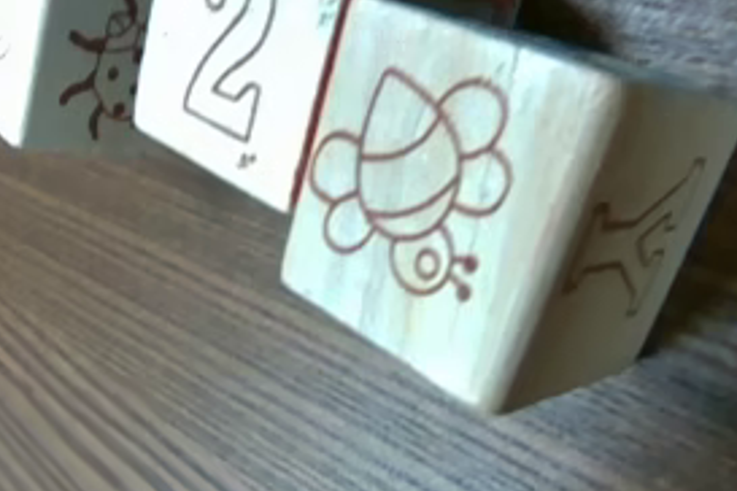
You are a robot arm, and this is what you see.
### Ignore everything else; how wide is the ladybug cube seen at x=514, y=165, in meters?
roughly 0.038 m

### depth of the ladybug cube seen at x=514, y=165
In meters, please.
roughly 0.071 m

